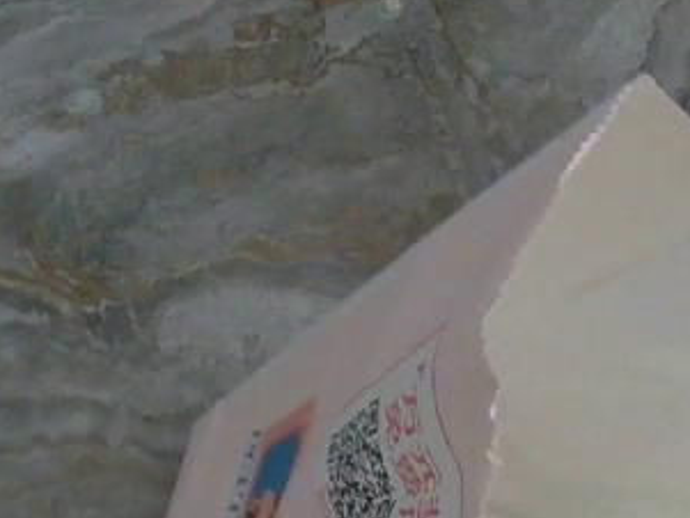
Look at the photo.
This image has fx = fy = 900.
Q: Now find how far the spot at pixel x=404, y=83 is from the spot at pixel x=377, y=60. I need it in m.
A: Approximately 0.018 metres
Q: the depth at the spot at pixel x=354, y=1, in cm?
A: Approximately 48.1 centimetres
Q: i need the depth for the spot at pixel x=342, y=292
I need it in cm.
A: Approximately 43.0 centimetres
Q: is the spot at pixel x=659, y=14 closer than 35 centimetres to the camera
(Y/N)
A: N
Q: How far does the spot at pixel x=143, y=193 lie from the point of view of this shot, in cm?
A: Approximately 42.2 centimetres
